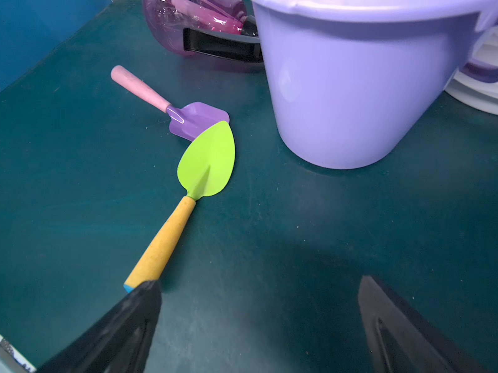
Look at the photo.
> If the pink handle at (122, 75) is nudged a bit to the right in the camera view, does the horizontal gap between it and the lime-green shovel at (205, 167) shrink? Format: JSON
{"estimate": "yes"}
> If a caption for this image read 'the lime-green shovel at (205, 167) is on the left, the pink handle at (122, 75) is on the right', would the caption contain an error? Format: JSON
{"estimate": "yes"}
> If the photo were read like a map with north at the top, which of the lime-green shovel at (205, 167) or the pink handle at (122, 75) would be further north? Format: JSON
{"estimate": "the pink handle"}
